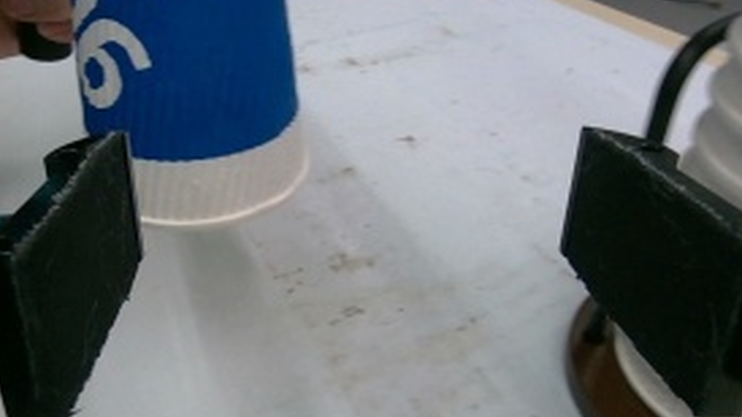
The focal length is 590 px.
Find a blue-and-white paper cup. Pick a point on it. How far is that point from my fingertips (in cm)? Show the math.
Where the fingertips would meet: at (351, 242), depth ≈ 11.2 cm
Blue-and-white paper cup: at (185, 55), depth ≈ 15.5 cm
Ahead = object depth − fingertip depth = 15.5 − 11.2 = 4.3 cm
Right of the fingertips ≈ -4.0 cm
Down from the fingertips ≈ -4.6 cm
Distance = √(ahead² + right² + down²) = √(4.3² + (-4.0)² + (-4.6)²) = 7.5 cm
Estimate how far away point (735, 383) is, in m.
0.08
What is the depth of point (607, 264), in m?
0.10
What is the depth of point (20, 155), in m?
0.38
